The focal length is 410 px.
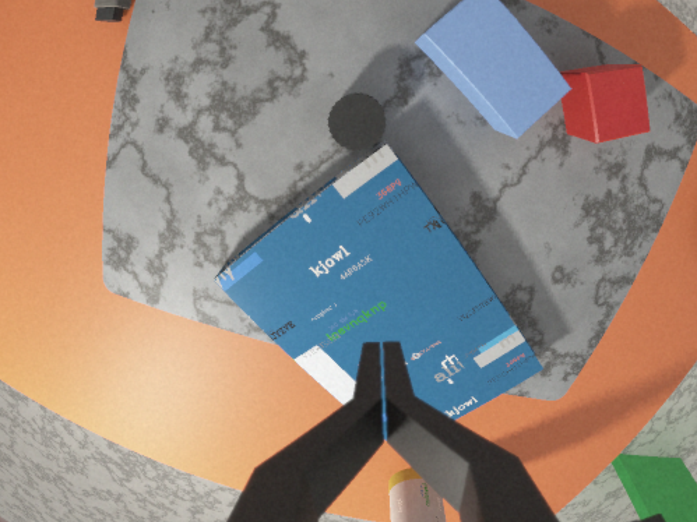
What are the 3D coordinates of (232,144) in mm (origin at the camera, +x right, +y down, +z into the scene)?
(-76, -75, 250)

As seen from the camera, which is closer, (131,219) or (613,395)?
(131,219)

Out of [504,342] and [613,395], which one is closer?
[504,342]

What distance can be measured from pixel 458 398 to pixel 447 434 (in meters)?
0.253

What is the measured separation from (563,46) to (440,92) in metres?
0.090

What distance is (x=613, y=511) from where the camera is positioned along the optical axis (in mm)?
1795

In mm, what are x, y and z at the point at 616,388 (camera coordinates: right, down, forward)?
(263, 130, 328)

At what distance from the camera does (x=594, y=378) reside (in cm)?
32.2

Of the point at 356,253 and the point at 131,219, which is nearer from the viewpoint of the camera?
the point at 356,253

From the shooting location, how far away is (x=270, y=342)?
0.313m

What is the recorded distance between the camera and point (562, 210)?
0.257 m

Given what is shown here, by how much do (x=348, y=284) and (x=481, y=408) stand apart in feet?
0.600

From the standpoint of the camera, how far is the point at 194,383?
0.337 meters

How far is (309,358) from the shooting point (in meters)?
0.290

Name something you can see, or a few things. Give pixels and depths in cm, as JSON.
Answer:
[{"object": "cube", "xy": [605, 102], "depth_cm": 18.5}, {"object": "bottle", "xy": [416, 521], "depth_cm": 31.6}, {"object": "book", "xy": [380, 291], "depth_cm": 26.4}, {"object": "box", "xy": [495, 63], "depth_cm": 18.2}, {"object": "cap", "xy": [356, 122], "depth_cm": 21.9}]

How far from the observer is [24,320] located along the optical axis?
1.067ft

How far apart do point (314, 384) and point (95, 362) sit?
0.722ft

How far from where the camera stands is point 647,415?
1.137ft
